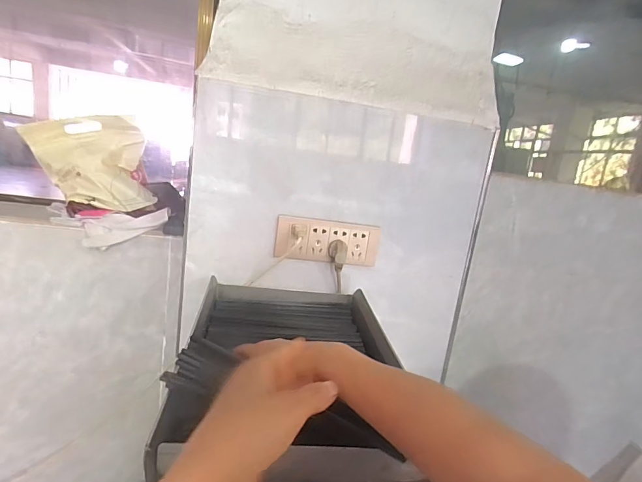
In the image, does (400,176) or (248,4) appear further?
(400,176)

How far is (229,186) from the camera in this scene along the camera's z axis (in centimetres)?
67.6

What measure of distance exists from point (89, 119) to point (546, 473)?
0.887m

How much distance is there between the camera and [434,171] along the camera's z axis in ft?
2.390

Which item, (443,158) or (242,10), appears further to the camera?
(443,158)

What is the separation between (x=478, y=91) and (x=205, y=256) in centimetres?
58.5

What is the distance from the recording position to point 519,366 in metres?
0.961

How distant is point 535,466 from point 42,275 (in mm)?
836

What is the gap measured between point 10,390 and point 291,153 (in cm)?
72.9

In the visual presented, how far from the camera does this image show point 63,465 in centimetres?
80.5

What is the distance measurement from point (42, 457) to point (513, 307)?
1.090 metres

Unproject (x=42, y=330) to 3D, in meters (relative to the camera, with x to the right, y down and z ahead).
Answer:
(-0.547, 0.176, 0.756)

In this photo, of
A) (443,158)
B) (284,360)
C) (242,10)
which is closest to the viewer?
(284,360)

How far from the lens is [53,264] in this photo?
0.734 meters

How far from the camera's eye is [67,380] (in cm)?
78.4

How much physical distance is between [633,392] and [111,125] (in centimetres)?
131.4

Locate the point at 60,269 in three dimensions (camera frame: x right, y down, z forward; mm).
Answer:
(-498, 54, 735)

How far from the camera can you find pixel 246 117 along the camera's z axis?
2.131 feet

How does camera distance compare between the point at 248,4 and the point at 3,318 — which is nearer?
the point at 248,4

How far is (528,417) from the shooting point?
954 millimetres

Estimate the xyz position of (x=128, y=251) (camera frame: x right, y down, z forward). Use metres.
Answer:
(-0.375, 0.020, 0.749)

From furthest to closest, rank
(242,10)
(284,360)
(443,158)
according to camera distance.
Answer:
(443,158) → (242,10) → (284,360)

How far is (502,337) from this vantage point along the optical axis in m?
0.945
